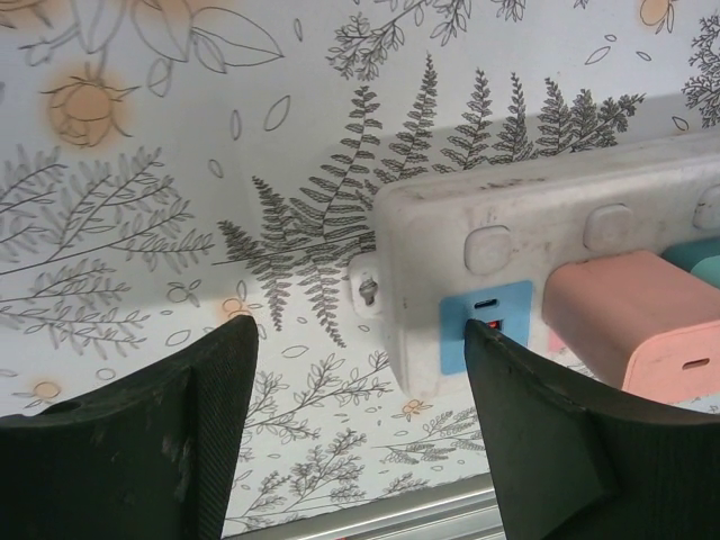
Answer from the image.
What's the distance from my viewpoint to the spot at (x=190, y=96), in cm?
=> Around 13.1 cm
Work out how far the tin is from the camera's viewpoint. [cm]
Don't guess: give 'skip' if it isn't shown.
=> skip
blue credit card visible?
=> No
